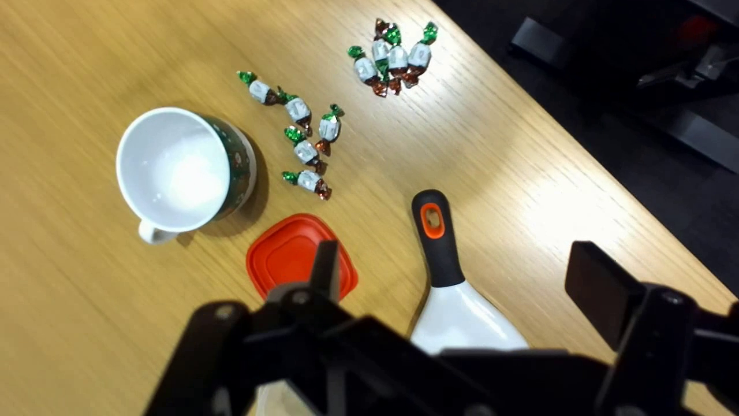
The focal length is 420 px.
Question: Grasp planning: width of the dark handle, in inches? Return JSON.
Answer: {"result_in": 1.3}

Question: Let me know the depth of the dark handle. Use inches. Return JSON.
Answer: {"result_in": 16.9}

